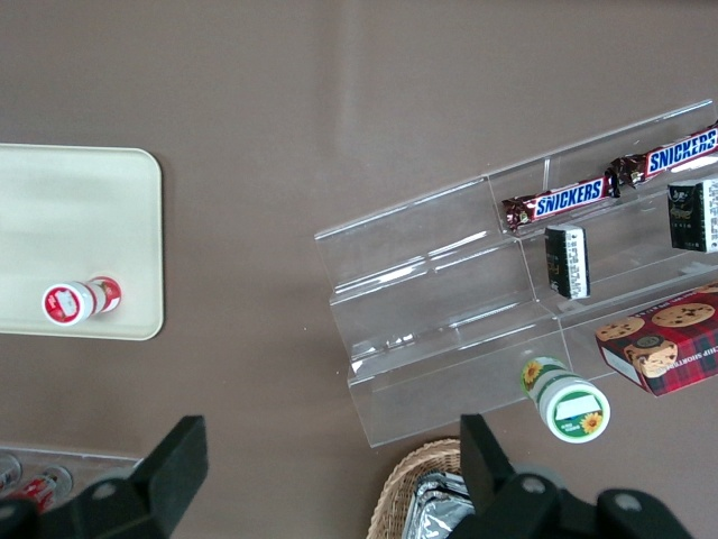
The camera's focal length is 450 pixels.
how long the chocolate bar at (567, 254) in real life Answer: About 75 mm
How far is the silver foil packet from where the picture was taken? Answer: About 553 mm
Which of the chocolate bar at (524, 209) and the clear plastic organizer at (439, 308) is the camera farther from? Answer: The clear plastic organizer
